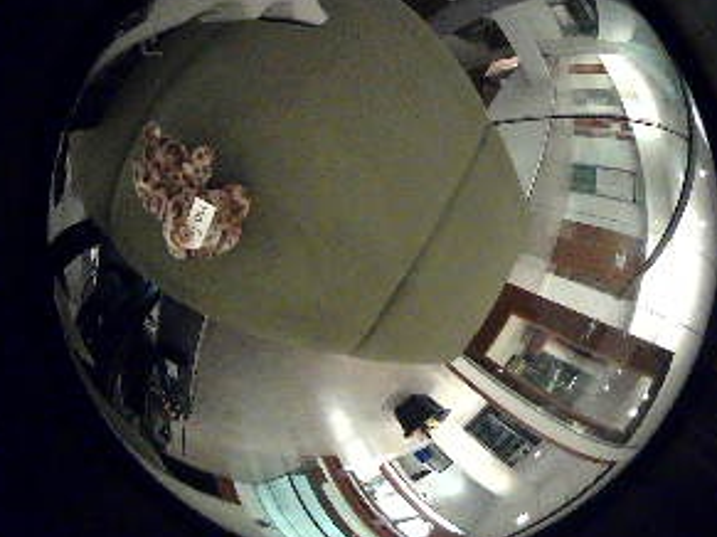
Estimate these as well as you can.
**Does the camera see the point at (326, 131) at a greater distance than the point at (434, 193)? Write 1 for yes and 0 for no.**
0

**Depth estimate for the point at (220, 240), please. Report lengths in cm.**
18.7

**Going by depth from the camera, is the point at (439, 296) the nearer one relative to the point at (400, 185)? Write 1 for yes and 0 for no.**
0

